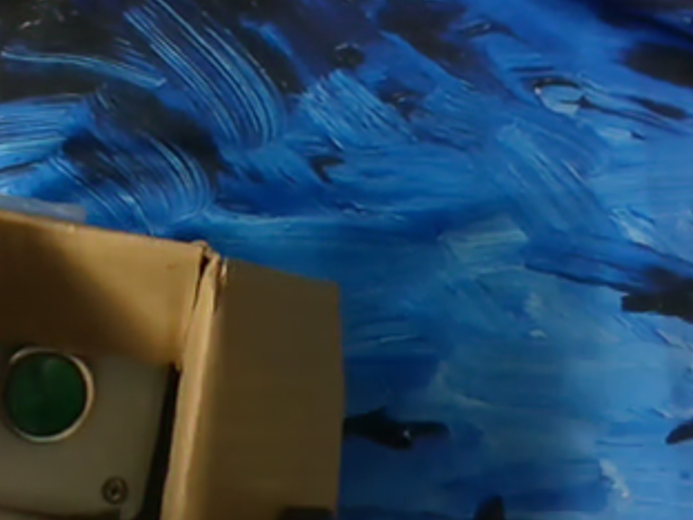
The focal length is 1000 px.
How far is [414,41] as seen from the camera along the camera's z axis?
38.8 centimetres

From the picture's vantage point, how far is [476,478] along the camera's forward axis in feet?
1.257

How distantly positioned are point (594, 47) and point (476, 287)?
0.338 feet

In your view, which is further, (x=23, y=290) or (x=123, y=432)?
(x=123, y=432)

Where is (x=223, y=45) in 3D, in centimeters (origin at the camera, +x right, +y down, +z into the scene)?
(-4.7, -8.4, 38.0)

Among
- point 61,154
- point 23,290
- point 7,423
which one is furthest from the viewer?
point 61,154

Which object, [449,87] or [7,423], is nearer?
[7,423]

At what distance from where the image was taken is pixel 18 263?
248 mm

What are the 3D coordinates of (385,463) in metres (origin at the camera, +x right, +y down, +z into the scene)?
(0.016, 0.077, 0.379)

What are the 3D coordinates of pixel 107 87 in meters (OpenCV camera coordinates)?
(-0.091, -0.067, 0.375)

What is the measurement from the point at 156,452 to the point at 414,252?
136 mm

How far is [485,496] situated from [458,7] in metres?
0.187

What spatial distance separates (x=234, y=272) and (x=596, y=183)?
192 millimetres

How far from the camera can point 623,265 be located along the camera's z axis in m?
0.393

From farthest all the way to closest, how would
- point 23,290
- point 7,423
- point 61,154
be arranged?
point 61,154, point 7,423, point 23,290

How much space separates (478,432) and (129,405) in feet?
0.484

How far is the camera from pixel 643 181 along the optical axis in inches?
15.56

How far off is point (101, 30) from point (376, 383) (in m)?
0.173

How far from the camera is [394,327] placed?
382mm

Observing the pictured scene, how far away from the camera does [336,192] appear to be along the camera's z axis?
15.04 inches

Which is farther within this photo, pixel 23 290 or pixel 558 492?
pixel 558 492

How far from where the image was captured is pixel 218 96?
0.379 meters

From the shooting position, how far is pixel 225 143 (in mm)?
379
